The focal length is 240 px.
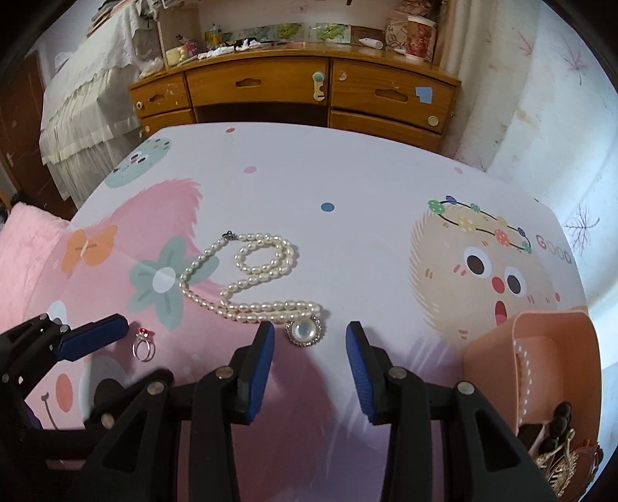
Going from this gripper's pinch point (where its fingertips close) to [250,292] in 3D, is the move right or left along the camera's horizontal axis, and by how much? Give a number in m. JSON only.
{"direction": "left", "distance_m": 0.038}

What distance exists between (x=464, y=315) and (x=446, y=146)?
2.028ft

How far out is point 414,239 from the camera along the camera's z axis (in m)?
0.165

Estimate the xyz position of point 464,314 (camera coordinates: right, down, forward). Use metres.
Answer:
(0.104, 0.033, 0.133)

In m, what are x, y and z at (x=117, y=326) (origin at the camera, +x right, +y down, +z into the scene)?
(-0.126, 0.040, 0.112)

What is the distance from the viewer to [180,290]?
142 millimetres

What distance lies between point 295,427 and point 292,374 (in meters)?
0.030

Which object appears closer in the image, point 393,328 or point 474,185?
point 393,328

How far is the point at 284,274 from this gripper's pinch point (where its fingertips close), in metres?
0.041

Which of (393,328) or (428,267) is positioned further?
(428,267)

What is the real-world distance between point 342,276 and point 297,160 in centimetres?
13.5

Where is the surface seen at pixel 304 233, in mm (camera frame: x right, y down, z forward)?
(-4, -23, 167)

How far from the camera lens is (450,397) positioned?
2.58 inches

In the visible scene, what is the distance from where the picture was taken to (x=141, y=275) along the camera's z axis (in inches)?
5.82

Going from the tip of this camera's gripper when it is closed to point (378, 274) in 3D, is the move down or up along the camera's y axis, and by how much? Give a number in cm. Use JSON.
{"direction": "up", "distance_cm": 3.1}

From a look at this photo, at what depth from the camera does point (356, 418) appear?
103mm

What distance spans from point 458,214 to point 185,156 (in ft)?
0.993

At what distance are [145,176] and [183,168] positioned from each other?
0.059 meters

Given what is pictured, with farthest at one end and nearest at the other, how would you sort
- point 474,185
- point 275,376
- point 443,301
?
point 474,185 > point 443,301 > point 275,376

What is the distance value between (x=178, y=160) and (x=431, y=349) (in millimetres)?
312

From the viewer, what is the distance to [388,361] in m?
0.087

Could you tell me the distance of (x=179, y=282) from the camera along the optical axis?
0.474 feet

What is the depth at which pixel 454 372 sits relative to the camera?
11.3 cm

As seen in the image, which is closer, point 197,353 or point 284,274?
point 197,353

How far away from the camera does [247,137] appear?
0.250 metres

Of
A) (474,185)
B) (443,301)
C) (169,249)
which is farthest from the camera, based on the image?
(474,185)

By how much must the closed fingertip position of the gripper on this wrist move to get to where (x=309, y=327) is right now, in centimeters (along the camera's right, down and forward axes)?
(-0.1, -0.2, 0.1)
